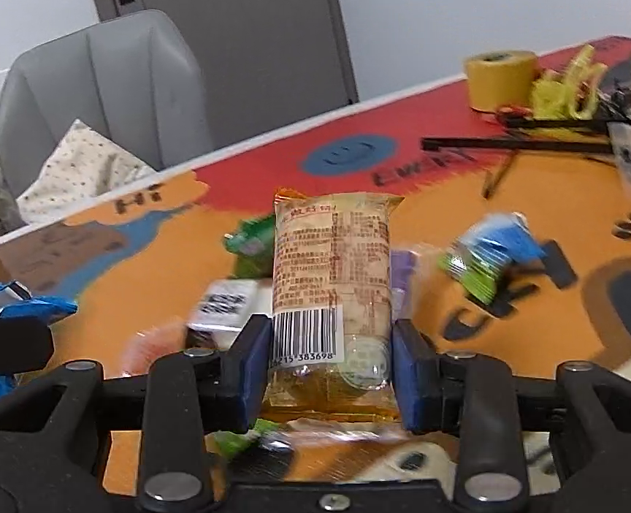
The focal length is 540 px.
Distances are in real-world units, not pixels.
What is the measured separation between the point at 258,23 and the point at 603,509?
205.3 centimetres

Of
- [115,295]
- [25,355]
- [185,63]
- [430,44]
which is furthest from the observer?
[430,44]

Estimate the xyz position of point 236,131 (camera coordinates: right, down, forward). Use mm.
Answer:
(-307, -475, 2050)

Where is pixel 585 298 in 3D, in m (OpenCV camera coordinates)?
(0.151, 0.026, 0.280)

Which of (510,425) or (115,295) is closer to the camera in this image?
(510,425)

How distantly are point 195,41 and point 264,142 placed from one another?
1.446 metres

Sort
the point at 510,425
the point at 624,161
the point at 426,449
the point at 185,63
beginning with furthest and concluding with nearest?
the point at 185,63 > the point at 624,161 > the point at 426,449 > the point at 510,425

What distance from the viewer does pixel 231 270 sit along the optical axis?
389 millimetres

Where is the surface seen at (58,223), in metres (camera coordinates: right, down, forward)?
(-0.278, -0.031, 0.545)

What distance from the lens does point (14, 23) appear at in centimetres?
158.5

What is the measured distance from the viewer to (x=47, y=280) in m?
0.439

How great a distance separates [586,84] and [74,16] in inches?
69.94

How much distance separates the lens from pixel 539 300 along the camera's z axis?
0.289 m

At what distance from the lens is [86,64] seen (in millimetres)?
1034

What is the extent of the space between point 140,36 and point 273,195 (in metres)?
0.738

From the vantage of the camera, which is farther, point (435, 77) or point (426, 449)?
point (435, 77)

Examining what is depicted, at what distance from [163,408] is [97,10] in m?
1.964

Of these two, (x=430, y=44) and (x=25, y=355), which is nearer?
(x=25, y=355)

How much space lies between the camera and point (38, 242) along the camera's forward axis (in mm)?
517

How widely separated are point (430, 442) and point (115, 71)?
1036 mm

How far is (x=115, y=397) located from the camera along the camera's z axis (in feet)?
0.306

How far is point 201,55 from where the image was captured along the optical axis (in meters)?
1.874

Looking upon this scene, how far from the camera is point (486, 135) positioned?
19.10 inches
